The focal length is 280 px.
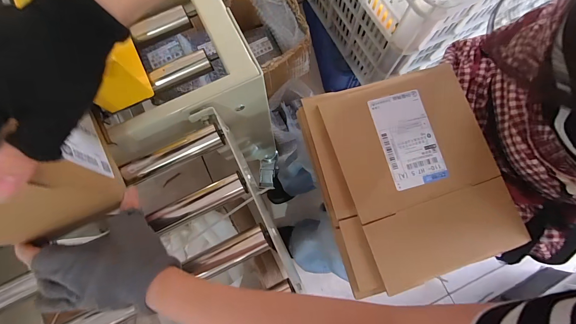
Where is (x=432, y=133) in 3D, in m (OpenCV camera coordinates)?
(0.198, -0.040, 0.380)

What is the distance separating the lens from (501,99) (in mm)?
378

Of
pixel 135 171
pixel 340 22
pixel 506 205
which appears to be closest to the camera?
pixel 135 171

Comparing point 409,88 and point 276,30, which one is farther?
point 276,30

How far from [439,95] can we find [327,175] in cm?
19.4

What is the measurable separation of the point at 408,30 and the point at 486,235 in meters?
0.375

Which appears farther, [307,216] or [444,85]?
[307,216]

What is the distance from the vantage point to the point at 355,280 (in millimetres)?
350

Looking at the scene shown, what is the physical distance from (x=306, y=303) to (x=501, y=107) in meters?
0.368

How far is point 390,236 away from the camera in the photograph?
0.349 meters

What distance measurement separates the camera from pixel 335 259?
1.345 ft

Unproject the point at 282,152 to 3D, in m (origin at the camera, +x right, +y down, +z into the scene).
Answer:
(-0.019, -0.030, 0.879)

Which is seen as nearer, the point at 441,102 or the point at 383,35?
the point at 441,102

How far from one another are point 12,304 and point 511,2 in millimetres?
956

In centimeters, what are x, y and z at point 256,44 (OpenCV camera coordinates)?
(-8.1, -30.1, 71.2)

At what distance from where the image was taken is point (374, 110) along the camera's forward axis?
38.4 cm

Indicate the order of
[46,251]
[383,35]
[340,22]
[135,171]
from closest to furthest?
[46,251] → [135,171] → [383,35] → [340,22]

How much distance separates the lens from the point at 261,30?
28.41 inches

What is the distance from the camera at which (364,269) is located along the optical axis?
0.355 metres

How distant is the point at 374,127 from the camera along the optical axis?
14.90 inches

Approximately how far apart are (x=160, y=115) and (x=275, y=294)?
0.827ft

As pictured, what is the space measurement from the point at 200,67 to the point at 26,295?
1.080 ft

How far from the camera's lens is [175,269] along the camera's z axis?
0.850ft
